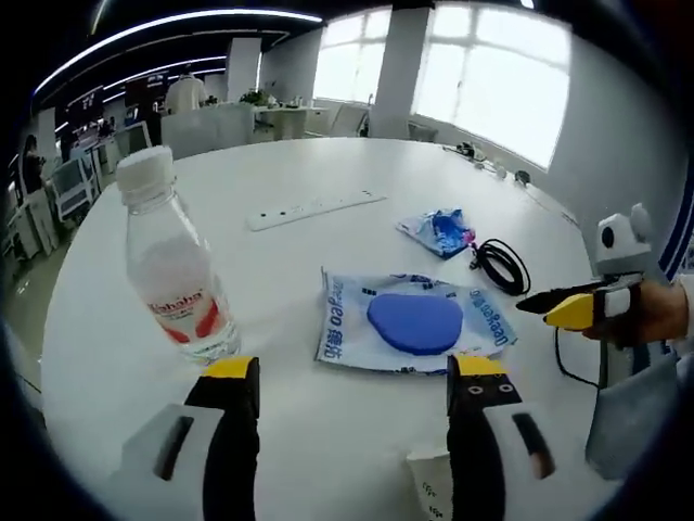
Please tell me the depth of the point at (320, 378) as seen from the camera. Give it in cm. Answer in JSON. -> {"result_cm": 17}
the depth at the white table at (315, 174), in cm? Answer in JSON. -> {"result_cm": 53}
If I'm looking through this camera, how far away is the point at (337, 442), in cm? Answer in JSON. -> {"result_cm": 13}
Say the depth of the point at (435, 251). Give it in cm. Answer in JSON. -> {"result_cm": 33}
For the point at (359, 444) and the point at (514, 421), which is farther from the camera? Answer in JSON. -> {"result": "point at (359, 444)"}
